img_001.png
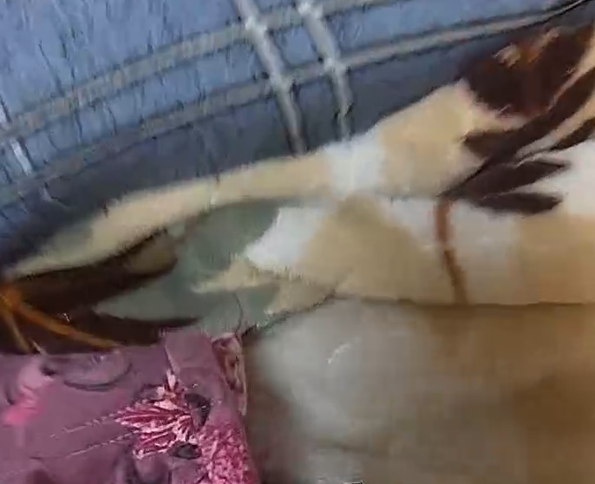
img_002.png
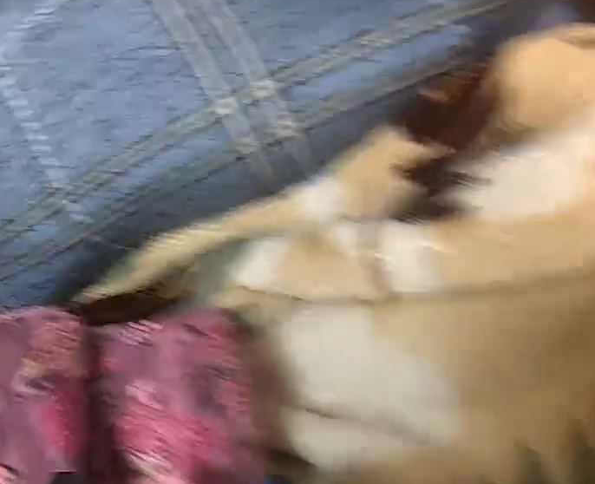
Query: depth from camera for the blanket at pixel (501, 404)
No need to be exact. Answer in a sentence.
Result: Looking through the camera, the blanket at pixel (501, 404) is about 6 inches away.
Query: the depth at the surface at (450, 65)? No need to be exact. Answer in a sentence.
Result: The distance between the lens and the surface at (450, 65) is 7 inches.
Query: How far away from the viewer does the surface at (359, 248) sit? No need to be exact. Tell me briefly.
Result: The depth of the surface at (359, 248) is 7 inches.
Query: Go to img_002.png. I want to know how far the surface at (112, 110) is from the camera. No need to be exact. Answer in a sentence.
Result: From the look of it, the surface at (112, 110) is 7 inches from the camera.
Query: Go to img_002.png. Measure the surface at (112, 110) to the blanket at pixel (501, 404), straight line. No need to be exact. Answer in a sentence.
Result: The surface at (112, 110) and the blanket at pixel (501, 404) are 6 inches apart.
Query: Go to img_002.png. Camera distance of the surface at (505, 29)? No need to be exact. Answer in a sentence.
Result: From where the picture was taken, the surface at (505, 29) is about 6 inches away.
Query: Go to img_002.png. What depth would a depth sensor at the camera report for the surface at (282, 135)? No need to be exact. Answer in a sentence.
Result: The surface at (282, 135) has a depth from the camera of 7 inches.
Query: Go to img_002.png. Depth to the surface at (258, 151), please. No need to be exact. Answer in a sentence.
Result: The camera sees the surface at (258, 151) at a depth of 7 inches.
